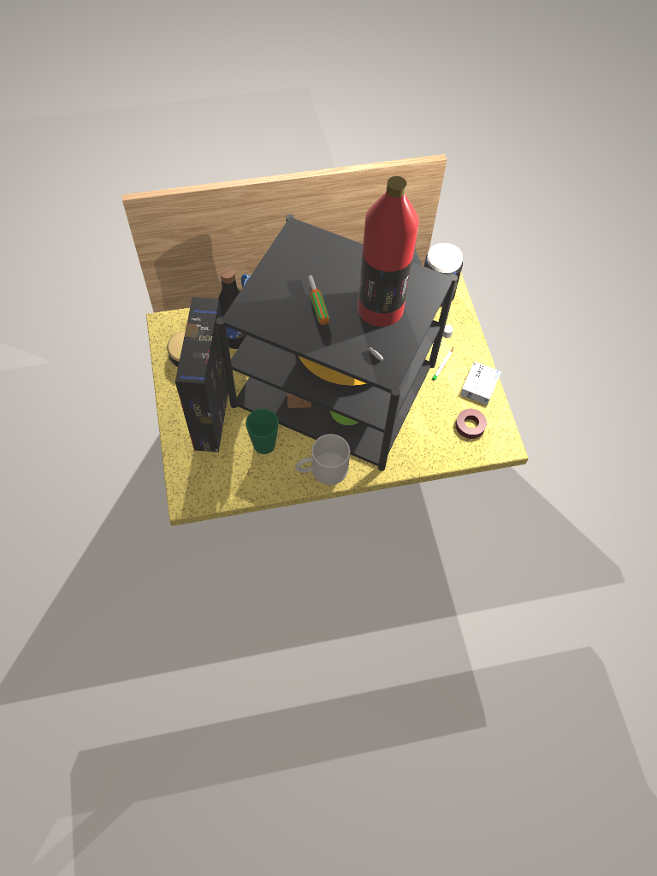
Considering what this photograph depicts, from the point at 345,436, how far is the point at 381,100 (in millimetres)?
2301

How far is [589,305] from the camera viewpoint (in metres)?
2.919

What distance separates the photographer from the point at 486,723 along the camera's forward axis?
86.69 inches

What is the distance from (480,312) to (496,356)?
198mm

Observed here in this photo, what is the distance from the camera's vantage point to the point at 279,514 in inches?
97.99

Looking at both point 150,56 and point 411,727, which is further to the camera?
point 150,56

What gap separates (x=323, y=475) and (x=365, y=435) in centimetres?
14.5

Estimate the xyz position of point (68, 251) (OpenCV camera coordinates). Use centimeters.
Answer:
(-99.2, -71.4, 298.6)

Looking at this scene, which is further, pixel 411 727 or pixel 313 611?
pixel 313 611

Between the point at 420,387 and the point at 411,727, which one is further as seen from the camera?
the point at 411,727

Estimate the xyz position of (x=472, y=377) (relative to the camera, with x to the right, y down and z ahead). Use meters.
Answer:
(0.322, -0.135, 1.746)

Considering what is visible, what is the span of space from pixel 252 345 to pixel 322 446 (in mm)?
255

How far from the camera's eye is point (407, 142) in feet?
10.869

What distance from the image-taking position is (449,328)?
1818mm

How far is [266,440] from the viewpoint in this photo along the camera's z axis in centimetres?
160.7

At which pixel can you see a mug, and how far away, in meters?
(329, 456), 1.670 meters

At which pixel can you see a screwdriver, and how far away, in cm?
[318, 303], 146.0 cm

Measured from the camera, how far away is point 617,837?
2.072 m

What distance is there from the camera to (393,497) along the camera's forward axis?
2.527 m
